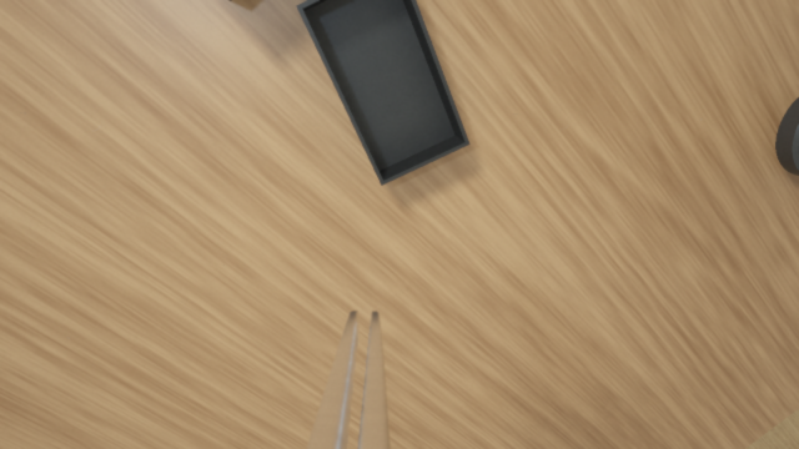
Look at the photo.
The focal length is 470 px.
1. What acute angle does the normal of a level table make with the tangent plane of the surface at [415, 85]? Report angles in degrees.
90 degrees
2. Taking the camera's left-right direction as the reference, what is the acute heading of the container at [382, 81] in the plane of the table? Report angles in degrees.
66 degrees
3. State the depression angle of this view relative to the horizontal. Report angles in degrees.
67 degrees
